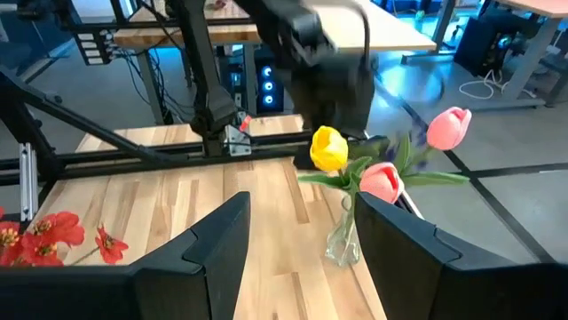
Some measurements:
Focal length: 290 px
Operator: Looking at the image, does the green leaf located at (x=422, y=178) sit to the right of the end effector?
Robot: Yes
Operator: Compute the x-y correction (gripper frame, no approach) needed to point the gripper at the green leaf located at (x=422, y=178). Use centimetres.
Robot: Shift 15.0 centimetres right and 8.2 centimetres down.
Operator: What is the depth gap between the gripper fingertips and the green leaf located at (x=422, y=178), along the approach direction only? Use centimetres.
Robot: Around 20.4 centimetres forward.
